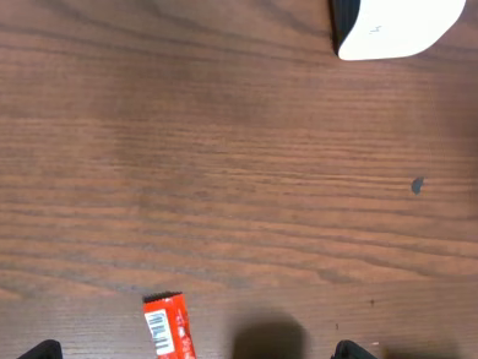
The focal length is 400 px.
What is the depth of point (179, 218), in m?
0.325
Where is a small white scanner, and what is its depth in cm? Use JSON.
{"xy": [386, 28], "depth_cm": 30.5}
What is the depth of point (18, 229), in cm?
30.8
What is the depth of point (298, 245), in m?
0.336
